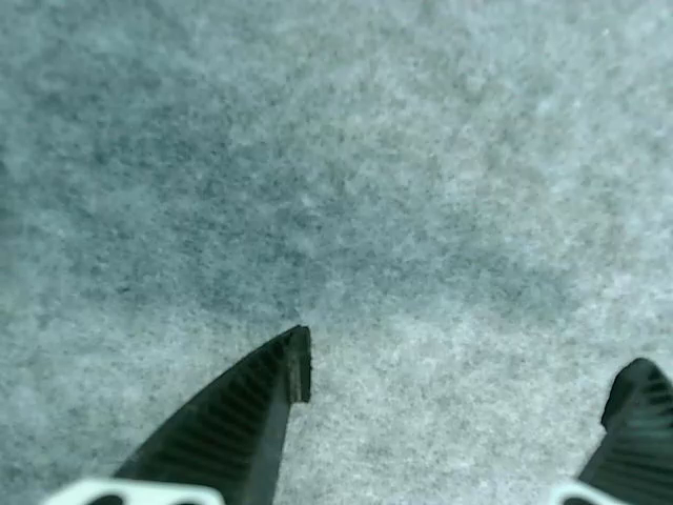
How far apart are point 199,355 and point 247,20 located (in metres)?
0.08

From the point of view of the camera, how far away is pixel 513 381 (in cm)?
13.1

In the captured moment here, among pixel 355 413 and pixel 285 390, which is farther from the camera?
pixel 355 413

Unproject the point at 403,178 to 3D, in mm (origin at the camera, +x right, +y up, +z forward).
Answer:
(13, 18, 116)

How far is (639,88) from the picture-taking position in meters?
0.11

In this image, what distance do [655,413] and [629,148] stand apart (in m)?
0.06

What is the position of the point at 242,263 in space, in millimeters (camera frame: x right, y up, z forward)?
(-27, -3, 121)

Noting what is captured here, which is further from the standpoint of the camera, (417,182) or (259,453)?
(417,182)

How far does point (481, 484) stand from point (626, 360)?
5.4 centimetres

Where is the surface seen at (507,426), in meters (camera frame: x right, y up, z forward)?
(0.045, -0.049, 0.135)

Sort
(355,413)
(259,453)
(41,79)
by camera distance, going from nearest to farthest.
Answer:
(259,453)
(41,79)
(355,413)

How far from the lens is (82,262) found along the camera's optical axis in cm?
12.0

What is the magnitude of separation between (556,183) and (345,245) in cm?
5.5

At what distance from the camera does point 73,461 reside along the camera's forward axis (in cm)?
13.3

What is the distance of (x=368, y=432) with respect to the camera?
0.437ft

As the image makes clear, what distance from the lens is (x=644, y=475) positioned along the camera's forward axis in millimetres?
74

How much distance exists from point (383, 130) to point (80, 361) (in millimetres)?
99

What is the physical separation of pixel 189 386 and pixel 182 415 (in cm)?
4.5

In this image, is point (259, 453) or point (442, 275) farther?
point (442, 275)

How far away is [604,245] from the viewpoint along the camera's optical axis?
122mm

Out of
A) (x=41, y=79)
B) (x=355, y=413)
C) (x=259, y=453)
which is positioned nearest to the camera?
(x=259, y=453)

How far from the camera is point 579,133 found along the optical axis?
0.378ft

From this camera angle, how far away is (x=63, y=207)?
0.383ft
